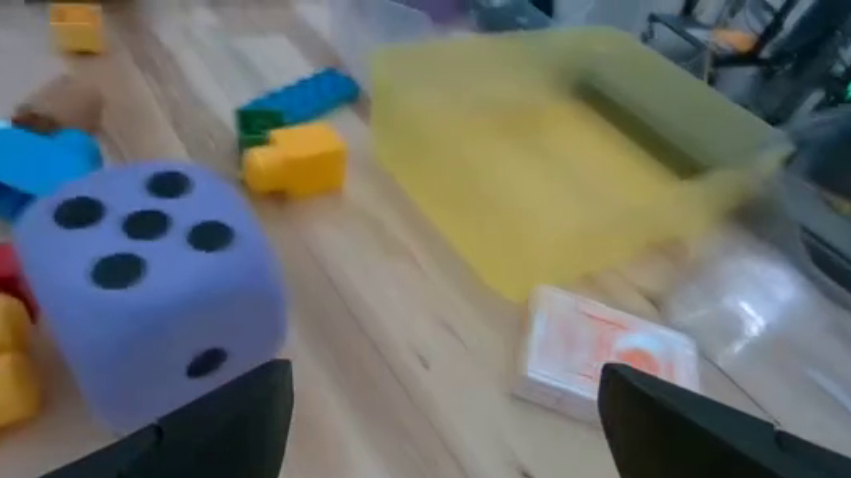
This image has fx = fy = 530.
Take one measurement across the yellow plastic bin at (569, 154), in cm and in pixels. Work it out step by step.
True size ≈ 27.4 cm
Edge pixels: (398, 179), (779, 134)
Size in the image = √((779 - 398)² + (179 - 134)²) = 384 px
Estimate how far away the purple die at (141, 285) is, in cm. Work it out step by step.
True size ≈ 7.5 cm
Edge pixels: (52, 332), (259, 225)
Size in the image = √((259 - 52)² + (332 - 225)²) = 233 px
Depth = focal length · true size / size in the image = 530 · 7.5 / 233 = 17.1 cm
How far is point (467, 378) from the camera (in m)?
0.27
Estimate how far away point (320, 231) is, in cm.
31.4
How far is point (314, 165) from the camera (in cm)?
31.6
